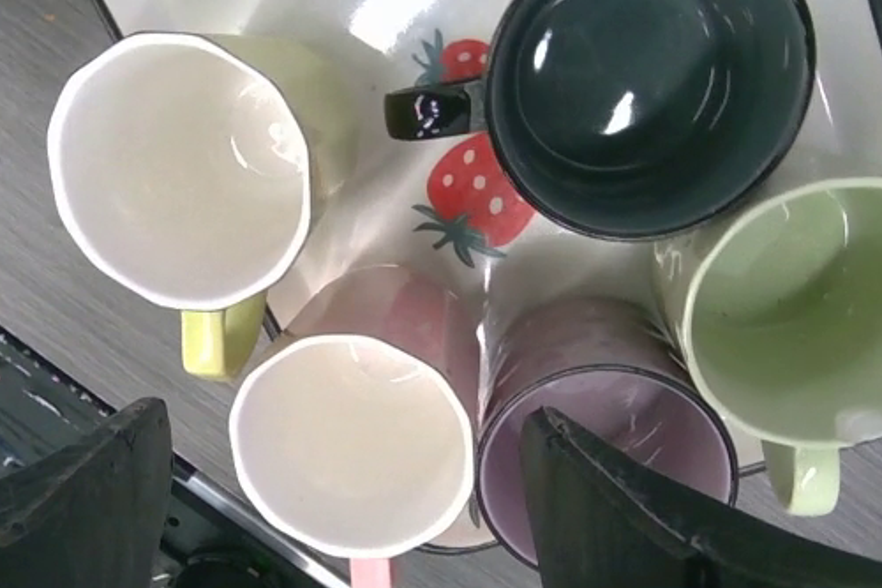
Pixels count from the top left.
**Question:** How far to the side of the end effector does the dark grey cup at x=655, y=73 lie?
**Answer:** right by 11.6 centimetres

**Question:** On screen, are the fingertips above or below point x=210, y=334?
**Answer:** below

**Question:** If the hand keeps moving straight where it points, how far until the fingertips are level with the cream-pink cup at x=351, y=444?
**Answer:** around 5.7 centimetres

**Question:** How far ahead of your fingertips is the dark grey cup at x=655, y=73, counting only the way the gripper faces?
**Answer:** around 17.7 centimetres

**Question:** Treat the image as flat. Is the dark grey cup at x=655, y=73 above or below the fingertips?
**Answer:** above

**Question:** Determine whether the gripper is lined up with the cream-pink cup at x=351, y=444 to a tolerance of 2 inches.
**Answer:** no

